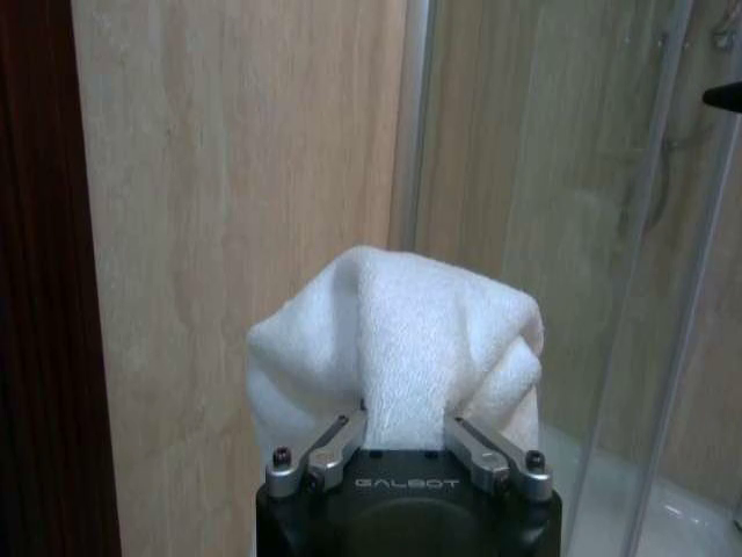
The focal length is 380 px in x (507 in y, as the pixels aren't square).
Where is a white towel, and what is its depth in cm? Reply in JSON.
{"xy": [408, 333], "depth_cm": 17.3}
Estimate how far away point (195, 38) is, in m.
0.37
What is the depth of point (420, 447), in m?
0.16
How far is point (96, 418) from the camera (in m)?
0.34
